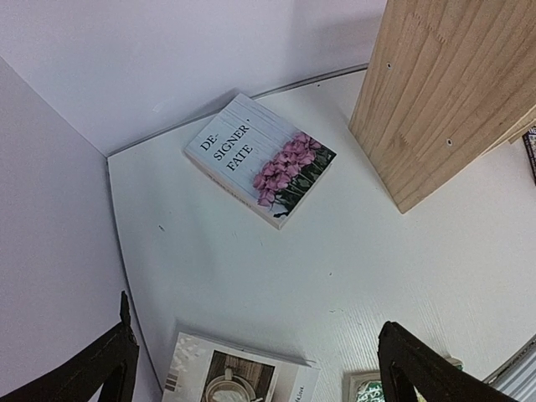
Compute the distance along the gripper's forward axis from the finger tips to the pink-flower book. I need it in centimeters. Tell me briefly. Roughly 39.2 cm ahead of the tips.
